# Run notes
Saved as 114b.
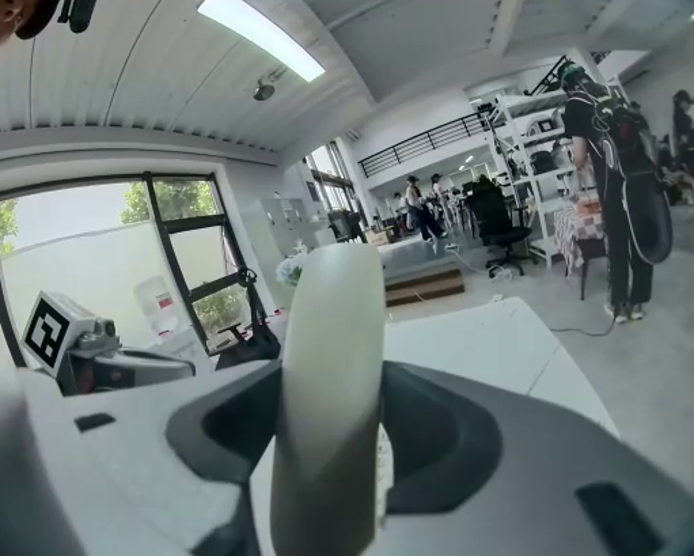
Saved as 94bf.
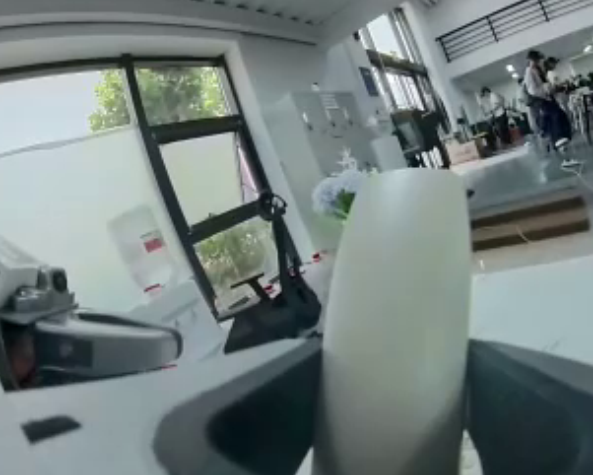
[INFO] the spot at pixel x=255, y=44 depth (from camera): 9 ft
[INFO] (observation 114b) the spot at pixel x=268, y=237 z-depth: 8 ft
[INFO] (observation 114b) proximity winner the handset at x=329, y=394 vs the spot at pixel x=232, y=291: the handset at x=329, y=394
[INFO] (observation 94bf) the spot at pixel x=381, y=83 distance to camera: 13 ft
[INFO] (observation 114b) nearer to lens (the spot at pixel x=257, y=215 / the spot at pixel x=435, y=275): the spot at pixel x=257, y=215
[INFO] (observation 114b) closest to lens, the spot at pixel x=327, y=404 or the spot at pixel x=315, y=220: the spot at pixel x=327, y=404
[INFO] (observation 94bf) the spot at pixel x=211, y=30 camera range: 8 ft
